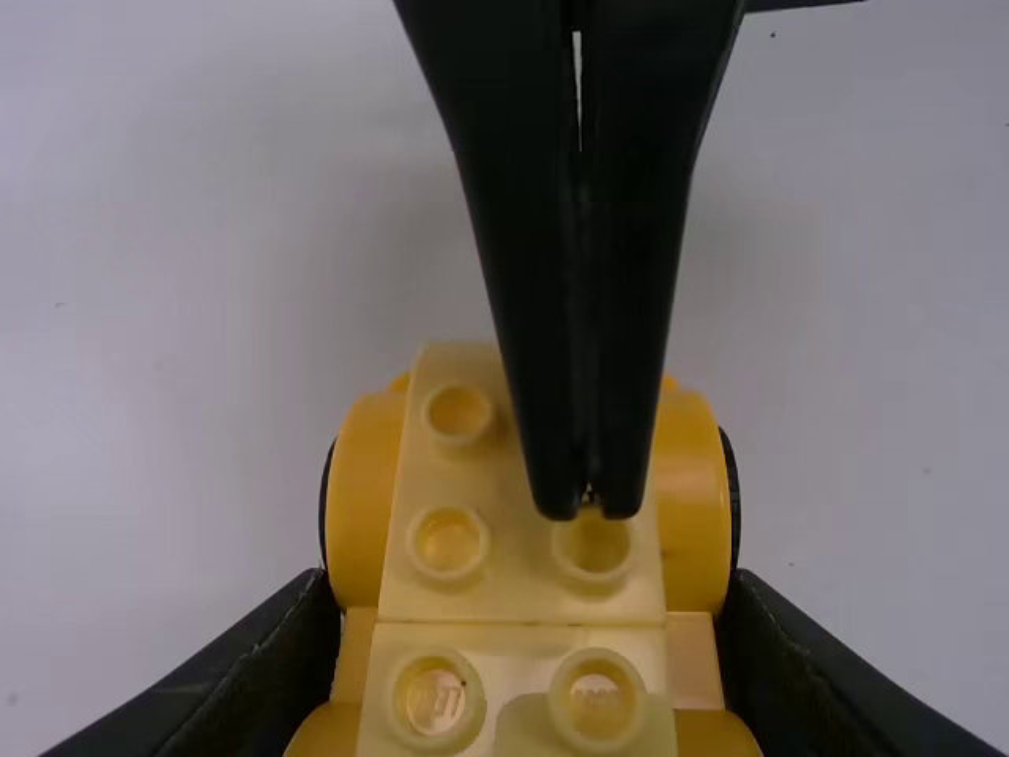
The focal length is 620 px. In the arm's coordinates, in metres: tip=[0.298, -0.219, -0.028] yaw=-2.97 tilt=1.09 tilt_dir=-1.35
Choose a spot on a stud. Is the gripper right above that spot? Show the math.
Stud: pixel (598, 544)
Going straight down, the gripper lands at: (521, 607)
Gap right in the image ~ 0.012 m
Gap up in the image ~ -0.002 m
Image right, in the arm's axes = (cos(yaw), sin(yaw)) = (cos(-2.97), sin(-2.97)) = (-0.985, -0.171)
Image up, in the arm's axes = (-sin(yaw), cos(yaw)) = (0.171, -0.985)
Move = gap right * image right + gap up * image up = 0.012 * (-0.985, -0.171) + (-0.002) * (0.171, -0.985) = (-0.012, 0.000) m
New position = tip + move = (0.298, -0.219) + (-0.012, 0.000) = (0.286, -0.219) m
Distance to move = sqrt((-0.012)**2 + 0.000**2) = 0.012 m
Lined up (within 0.02 m)? 0.012 < 0.02, so yes
